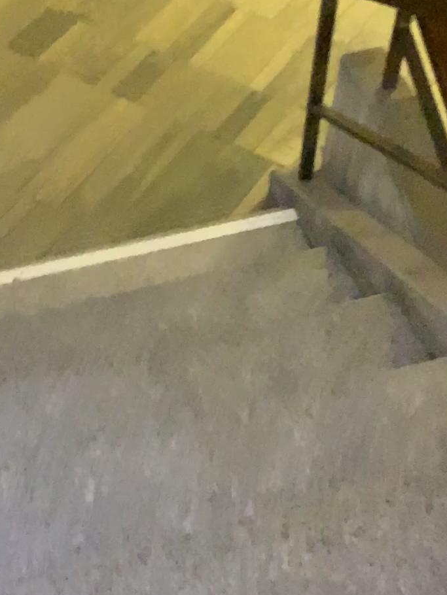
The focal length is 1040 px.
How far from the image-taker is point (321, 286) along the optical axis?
283cm

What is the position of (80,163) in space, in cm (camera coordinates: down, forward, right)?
(-47, 359, -49)

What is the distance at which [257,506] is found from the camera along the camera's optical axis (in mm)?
2023

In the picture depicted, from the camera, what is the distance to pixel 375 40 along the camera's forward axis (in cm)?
368

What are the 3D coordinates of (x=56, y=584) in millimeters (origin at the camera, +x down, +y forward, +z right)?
(515, 1870, -299)

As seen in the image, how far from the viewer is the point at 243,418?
2315 mm

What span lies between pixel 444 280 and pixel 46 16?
227cm

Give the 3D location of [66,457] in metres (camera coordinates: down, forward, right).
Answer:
(0.35, 2.26, -0.34)

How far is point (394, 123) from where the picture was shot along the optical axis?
3.11 metres

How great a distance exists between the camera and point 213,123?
373cm

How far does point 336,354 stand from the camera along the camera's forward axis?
98.9 inches

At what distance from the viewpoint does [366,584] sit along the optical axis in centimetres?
181

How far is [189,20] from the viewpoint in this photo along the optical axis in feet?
13.5
